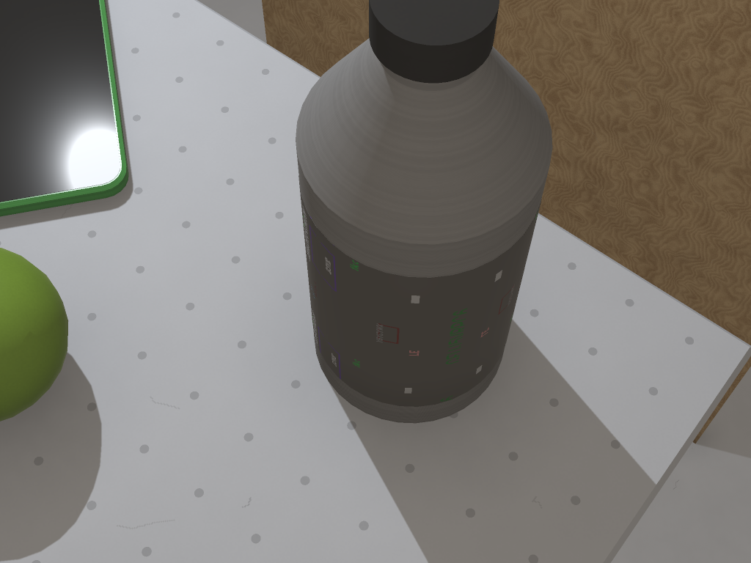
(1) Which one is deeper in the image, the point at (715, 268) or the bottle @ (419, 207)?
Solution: The point at (715, 268).
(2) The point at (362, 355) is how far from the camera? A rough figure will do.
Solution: 35 cm.
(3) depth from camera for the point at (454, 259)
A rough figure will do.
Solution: 29 cm.
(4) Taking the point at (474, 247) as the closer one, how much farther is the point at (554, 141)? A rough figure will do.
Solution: 72 cm.
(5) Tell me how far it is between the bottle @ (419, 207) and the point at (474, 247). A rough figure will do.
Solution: 2 cm.
